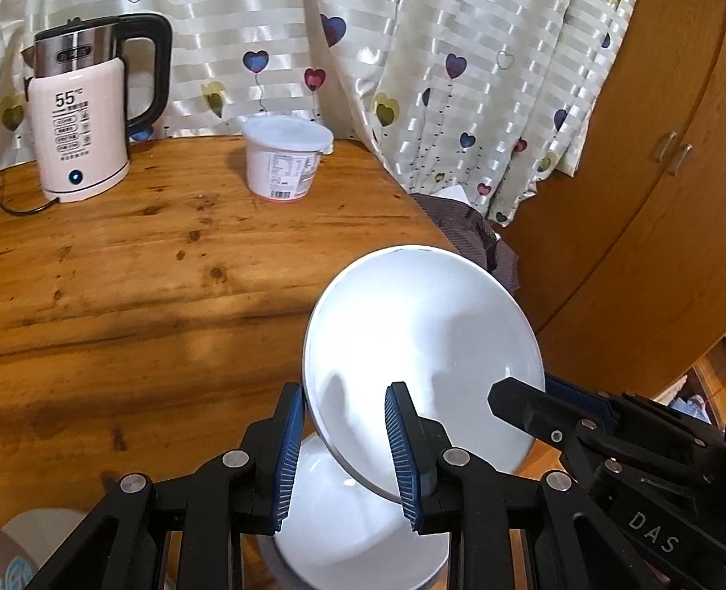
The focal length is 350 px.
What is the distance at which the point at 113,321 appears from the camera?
24.5 centimetres

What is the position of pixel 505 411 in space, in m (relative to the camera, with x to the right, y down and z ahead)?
(0.063, 0.050, 0.136)

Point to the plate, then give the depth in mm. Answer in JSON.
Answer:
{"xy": [422, 344], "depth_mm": 179}

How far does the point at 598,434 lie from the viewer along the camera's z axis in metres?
0.096

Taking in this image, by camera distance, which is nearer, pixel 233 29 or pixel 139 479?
pixel 139 479

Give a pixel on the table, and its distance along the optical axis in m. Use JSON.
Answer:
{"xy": [120, 288], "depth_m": 0.269}

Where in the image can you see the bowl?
(361, 540)

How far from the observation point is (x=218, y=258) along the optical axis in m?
0.333

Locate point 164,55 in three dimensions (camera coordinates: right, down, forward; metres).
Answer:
(-0.248, -0.315, 0.308)

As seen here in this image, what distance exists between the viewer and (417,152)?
743 mm

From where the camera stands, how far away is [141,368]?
229mm

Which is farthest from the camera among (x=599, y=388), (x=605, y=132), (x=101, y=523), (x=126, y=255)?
(x=599, y=388)

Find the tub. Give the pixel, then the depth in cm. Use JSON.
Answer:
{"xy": [285, 159], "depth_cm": 38.0}

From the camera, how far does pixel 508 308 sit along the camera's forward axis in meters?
0.161

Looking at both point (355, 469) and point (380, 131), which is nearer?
point (355, 469)

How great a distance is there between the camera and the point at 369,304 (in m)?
0.161

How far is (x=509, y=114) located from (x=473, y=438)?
2.861 ft

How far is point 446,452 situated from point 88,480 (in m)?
0.242

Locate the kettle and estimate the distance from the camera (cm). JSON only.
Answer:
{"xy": [81, 120], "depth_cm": 26.3}

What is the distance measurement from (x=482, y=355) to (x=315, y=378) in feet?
0.292

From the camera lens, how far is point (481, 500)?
6.2cm

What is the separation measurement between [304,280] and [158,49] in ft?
1.197

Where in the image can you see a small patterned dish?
(31, 557)
